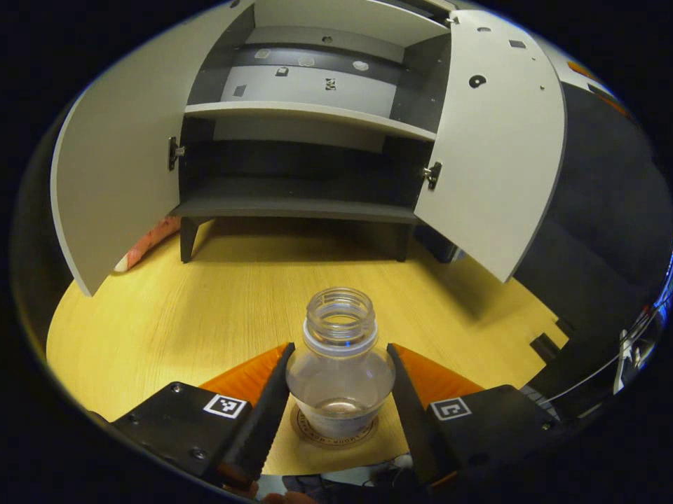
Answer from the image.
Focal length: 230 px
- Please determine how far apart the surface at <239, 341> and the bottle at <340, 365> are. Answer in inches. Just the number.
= 7.8
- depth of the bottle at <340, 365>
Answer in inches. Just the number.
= 3.9
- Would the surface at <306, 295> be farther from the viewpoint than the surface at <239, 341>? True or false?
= true
